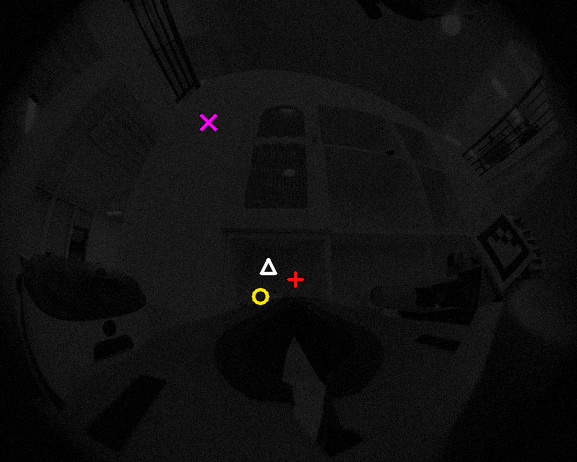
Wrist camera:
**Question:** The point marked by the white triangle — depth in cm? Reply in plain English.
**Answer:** I'd say 55.3 cm.

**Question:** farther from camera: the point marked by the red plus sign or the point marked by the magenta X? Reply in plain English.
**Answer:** The point marked by the magenta X is further.

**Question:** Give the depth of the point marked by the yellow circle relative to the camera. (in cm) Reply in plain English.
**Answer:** Looks like 34.0 cm.

